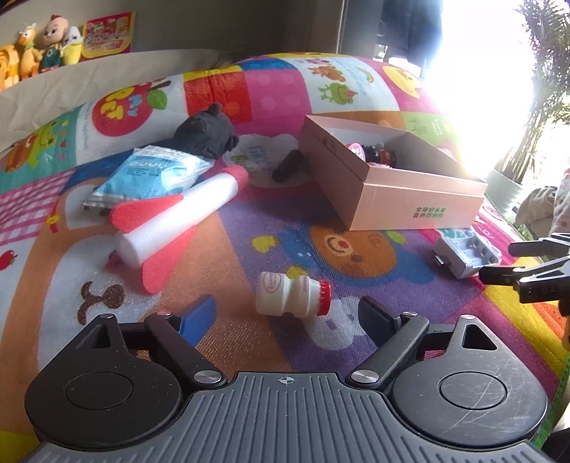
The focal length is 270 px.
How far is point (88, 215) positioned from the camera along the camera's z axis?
0.717 ft

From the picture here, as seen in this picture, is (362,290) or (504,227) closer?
(362,290)

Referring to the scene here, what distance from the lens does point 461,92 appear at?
1798mm

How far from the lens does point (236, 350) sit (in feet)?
0.455

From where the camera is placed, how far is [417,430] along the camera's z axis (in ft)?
0.133

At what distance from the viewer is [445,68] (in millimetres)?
1319

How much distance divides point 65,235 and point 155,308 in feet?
0.459

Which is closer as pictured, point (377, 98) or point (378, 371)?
point (378, 371)

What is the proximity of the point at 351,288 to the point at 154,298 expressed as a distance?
0.139 metres

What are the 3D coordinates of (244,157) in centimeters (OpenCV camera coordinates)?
(-5.9, -11.1, 37.3)

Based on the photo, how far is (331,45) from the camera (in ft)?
2.148

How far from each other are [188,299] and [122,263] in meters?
0.067

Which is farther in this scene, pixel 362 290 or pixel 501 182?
pixel 501 182

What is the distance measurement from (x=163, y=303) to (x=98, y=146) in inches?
12.99

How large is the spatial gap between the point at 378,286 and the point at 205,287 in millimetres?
128

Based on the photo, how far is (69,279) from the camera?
15.2 centimetres

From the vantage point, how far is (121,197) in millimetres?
197

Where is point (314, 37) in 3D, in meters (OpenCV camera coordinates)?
(0.089, -0.607, 0.652)

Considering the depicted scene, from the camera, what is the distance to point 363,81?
44.7cm

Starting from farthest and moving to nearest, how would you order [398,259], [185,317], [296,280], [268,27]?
[268,27], [398,259], [296,280], [185,317]

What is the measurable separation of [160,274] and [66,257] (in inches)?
3.92

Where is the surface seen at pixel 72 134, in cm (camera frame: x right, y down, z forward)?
(-35.2, -16.6, 31.1)

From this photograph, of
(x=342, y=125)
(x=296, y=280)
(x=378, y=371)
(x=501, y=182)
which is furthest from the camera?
(x=501, y=182)
